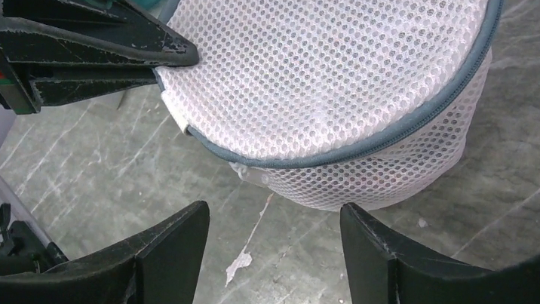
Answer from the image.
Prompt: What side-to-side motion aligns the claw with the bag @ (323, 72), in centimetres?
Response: right 2.2 cm

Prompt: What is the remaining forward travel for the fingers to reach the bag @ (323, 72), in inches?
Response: ~1.6 in

